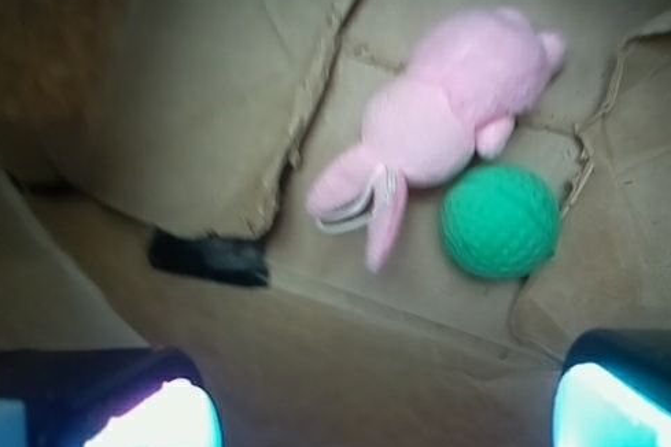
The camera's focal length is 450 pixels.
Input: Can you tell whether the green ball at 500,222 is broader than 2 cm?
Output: yep
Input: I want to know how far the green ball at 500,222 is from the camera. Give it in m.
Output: 0.139 m from the camera.
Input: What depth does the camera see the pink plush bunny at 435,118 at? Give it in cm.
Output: 13.7 cm.
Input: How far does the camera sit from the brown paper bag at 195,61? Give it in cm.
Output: That's 17.8 cm.
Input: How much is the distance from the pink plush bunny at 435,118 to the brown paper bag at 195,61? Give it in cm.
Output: 10.4 cm or so.
